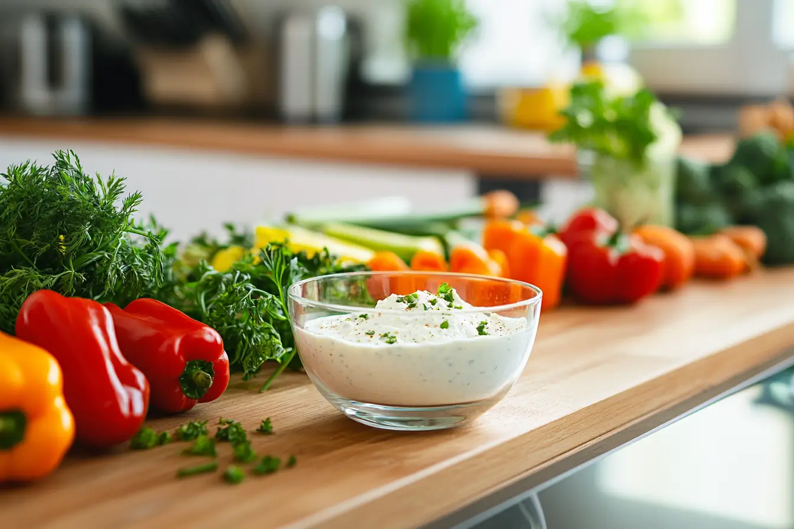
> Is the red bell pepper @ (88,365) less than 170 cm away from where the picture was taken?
yep
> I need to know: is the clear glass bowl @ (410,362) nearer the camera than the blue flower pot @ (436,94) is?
yep
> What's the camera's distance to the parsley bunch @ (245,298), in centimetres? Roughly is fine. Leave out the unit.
87
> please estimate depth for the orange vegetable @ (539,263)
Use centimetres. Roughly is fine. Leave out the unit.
113
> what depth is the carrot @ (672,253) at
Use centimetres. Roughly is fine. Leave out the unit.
121
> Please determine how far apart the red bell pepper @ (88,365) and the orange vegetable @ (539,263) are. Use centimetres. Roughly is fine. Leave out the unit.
45
